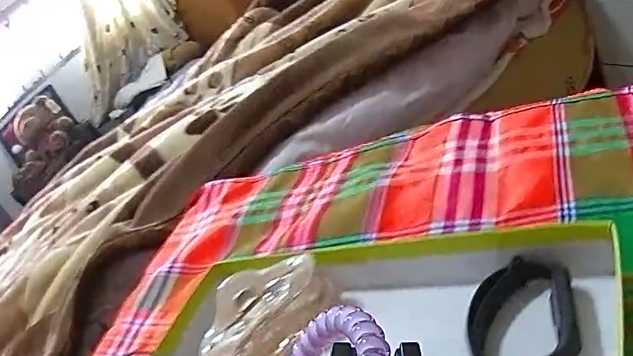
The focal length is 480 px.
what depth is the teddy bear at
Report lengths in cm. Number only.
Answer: 190.1
